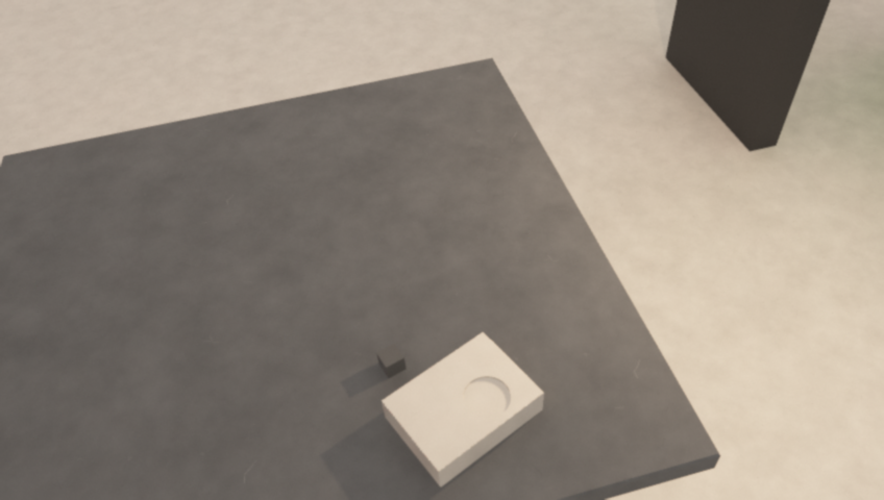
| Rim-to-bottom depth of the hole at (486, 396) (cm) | 0.3 centimeters |
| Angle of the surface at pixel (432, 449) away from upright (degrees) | 90° |
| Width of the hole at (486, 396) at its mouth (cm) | 4.6 centimeters |
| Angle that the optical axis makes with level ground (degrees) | 47° |
